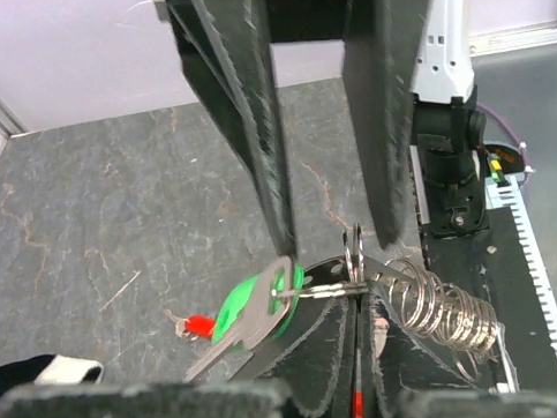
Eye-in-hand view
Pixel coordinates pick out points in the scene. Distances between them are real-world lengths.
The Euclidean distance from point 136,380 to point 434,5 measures 50.5 cm.
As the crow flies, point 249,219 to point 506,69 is 45.8 cm.
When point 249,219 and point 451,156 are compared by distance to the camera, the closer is point 451,156.
